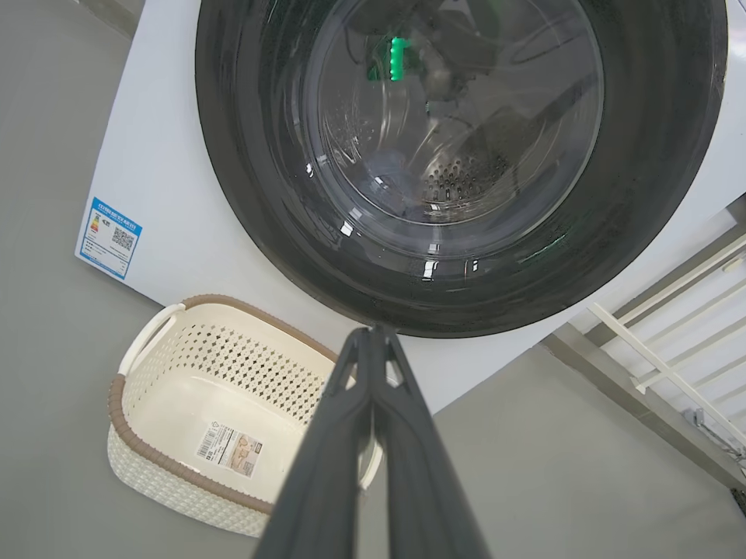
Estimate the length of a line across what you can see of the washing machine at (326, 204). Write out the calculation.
Physical span ≈ 70.2 cm
Edges: (87, 204), (726, 204)
Span in pixels = 726 - 87 = 639 px
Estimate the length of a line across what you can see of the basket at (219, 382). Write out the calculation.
Physical span ≈ 22.1 cm
Edges: (166, 505), (252, 307)
Span in pixels = √((252 - 166)² + (505 - 307)²) = 216 px
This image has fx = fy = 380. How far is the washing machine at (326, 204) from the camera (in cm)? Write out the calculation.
Distance from the camera = focal length · physical span / span in pixels = 380 · 70.2 / 639 = 41.7 cm
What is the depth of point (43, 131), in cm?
60.7
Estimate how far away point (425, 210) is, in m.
0.426
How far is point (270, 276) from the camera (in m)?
0.473
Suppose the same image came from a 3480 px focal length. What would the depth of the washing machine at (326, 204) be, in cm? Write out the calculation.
Distance from the camera = focal length · physical span / span in pixels = 3480 · 70.2 / 639 = 382.3 cm
